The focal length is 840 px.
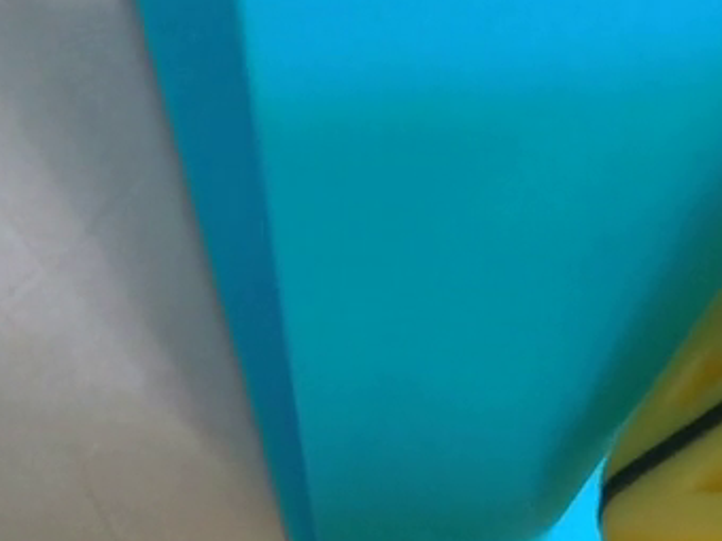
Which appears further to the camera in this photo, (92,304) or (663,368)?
(663,368)

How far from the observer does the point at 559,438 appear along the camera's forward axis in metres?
0.083

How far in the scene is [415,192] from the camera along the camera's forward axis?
69 mm

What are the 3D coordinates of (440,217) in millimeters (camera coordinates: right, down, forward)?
(7, -4, 71)

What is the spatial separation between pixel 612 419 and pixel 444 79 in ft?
0.130

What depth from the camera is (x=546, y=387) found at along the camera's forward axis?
0.264 feet

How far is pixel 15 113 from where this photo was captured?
0.058m

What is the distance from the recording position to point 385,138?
67 mm

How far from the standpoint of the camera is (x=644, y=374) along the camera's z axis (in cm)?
8.3

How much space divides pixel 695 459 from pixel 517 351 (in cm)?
2.1

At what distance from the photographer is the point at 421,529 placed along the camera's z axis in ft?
0.265

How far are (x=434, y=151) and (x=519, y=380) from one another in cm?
2.5

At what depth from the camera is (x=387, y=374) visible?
7.5 cm

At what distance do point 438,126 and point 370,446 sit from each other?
2.9 cm

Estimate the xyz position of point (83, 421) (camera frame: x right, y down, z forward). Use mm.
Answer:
(-20, 11, 63)

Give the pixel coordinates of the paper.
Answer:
(506, 230)
